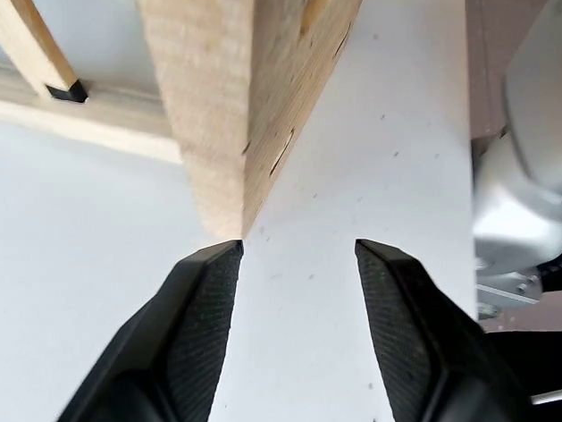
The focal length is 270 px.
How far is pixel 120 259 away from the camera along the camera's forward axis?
0.144 metres

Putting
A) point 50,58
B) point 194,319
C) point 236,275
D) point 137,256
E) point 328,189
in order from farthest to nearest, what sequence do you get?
1. point 328,189
2. point 137,256
3. point 50,58
4. point 236,275
5. point 194,319

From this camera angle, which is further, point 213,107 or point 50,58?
point 50,58

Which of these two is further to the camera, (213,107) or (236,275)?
(236,275)

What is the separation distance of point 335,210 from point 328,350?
8.3 centimetres

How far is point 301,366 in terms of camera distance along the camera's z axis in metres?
0.127

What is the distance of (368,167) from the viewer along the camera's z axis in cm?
19.5

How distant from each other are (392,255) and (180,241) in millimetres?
117

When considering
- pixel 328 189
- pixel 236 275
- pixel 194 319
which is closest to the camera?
pixel 194 319

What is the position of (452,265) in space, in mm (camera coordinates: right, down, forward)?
(106, 34, 162)

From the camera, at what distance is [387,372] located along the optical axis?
70 mm

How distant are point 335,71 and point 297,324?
21.4 cm

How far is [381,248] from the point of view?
0.274 feet

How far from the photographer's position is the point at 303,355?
129 mm

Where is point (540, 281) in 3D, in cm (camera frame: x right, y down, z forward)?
(28.9, 7.8, 28.6)

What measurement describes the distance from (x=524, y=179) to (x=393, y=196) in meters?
0.084

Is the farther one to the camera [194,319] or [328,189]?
[328,189]

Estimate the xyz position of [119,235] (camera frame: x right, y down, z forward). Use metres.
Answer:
(-0.088, 0.014, 0.151)

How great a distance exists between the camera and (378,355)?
77 millimetres

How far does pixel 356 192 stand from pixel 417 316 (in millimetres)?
133

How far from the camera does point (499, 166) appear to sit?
192 millimetres

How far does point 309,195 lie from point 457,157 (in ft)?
0.417

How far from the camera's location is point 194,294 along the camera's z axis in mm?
63
